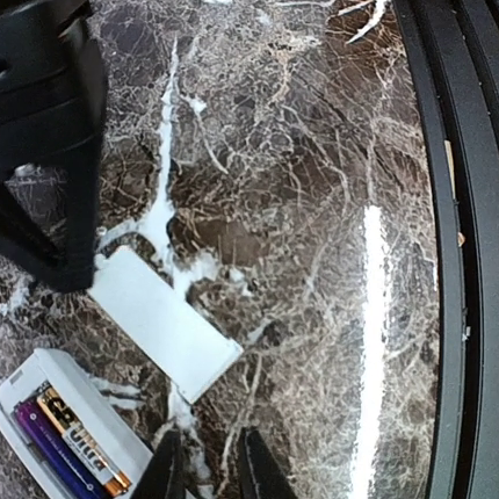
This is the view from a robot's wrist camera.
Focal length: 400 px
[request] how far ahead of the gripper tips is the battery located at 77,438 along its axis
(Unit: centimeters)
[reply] around 1.4 cm
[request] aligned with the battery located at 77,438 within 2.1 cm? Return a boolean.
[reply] false
